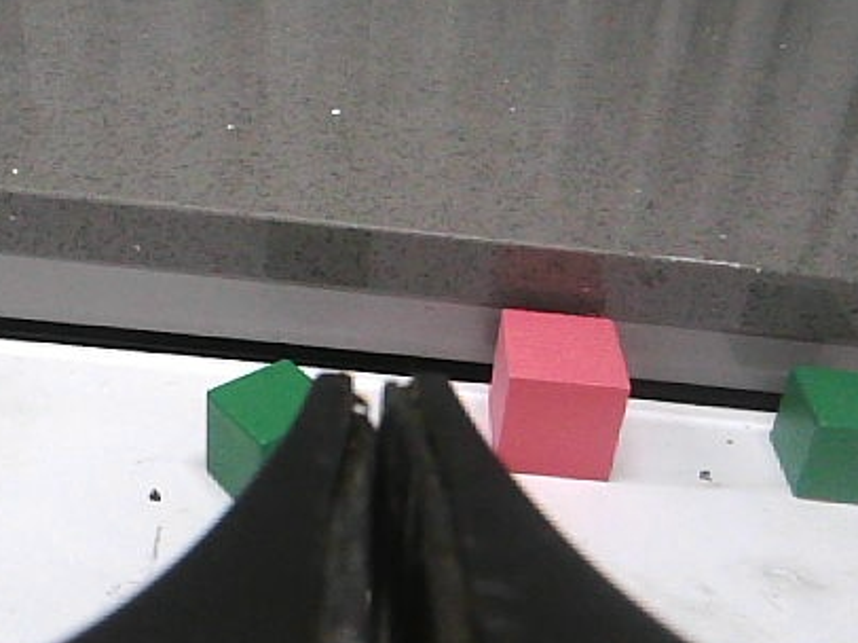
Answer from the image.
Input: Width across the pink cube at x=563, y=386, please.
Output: 2.6 in.
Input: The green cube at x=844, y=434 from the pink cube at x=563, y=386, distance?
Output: 5.6 in.
